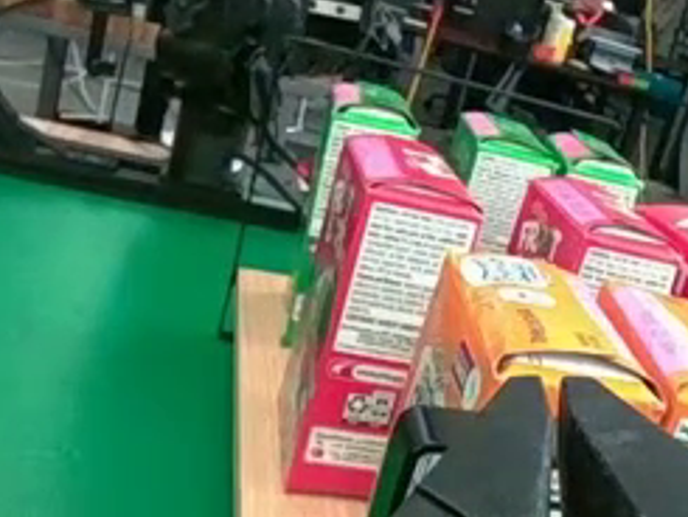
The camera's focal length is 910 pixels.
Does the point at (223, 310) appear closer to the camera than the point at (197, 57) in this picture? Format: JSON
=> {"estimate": true}
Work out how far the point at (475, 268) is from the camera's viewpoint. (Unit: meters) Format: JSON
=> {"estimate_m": 0.251}
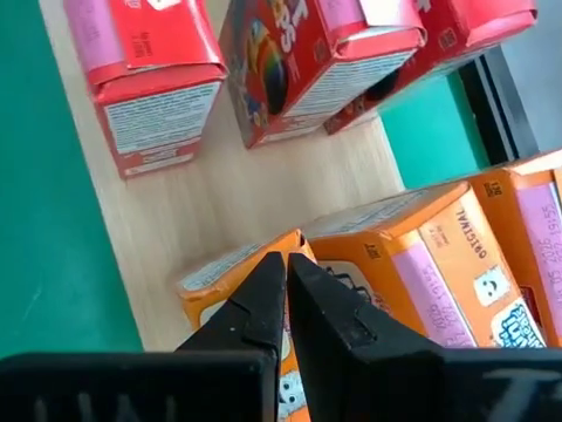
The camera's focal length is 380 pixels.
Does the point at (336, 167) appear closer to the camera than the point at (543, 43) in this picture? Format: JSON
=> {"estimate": true}
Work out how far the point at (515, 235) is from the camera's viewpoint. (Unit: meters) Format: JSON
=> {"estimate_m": 0.147}
